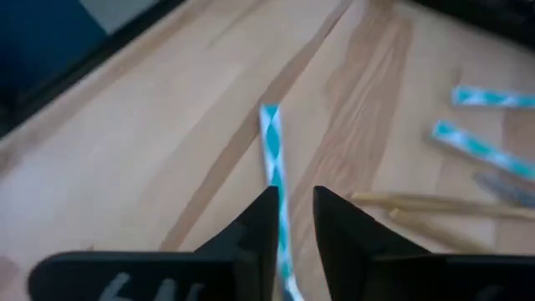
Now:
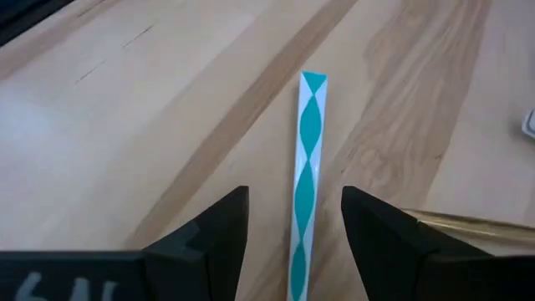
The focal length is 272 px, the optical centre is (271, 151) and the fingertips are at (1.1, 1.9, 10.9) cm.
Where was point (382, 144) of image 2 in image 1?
[341, 151]
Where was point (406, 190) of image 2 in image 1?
[360, 179]
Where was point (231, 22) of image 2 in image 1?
[222, 76]
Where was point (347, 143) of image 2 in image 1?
[316, 153]
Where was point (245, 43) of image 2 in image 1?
[235, 91]
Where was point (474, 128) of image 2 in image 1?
[401, 135]
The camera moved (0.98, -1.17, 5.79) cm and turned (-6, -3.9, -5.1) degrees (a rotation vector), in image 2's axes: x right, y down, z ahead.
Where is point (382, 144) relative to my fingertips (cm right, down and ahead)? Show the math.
Match in image 1: (341, 151)
Lens distortion: small
With the camera's turn undone = (341, 151) rotated by (6, 3.9, 5.1) degrees = (362, 129)
Parallax in x = 362 - 382 = -20 px
Pixels from centre = 362 - 271 = 91 px
Depth = (focal length · move right - pixels from centre · move ahead) / parallax = (272 · 0.98 - 91 · 5.79) / (-20) = (266.56 - 526.89) / (-20) = -260.33 / (-20) = 13.0 cm
Right of the camera = (x - centre x) · depth / focal length = (382 - 271) · 13.0 / 272 = 5.3 cm
Down from the camera = (y - centre y) · depth / focal length = (144 - 151) · 13.0 / 272 = -0.3 cm
From the fingertips = (right, down, depth) - fingertips = (5.3, -0.3, 13.0) - (1.1, 1.9, 10.9) = (4.2, -2.2, 2.1) cm
Between the fingers? no
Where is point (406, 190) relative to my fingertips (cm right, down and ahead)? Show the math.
Match in image 1: (360, 179)
Lens distortion: small
With the camera's turn undone = (360, 179) rotated by (6, 3.9, 5.1) degrees = (379, 160)
Parallax in y = 160 - 190 = -30 px
Pixels from centre = 160 - 151 = 9 px
Depth = (focal length · move down - pixels from centre · move ahead) / parallax = (272 · (-1.17) - 9 · 5.79) / (-30) = (-318.24 - 52.11) / (-30) = -370.35 / (-30) = 12.3 cm
Right of the camera = (x - centre x) · depth / focal length = (406 - 271) · 12.3 / 272 = 6.1 cm
Down from the camera = (y - centre y) · depth / focal length = (190 - 151) · 12.3 / 272 = 1.8 cm
From the fingertips = (right, down, depth) - fingertips = (6.1, 1.8, 12.3) - (1.1, 1.9, 10.9) = (5.0, -0.1, 1.4) cm
Between the fingers? no
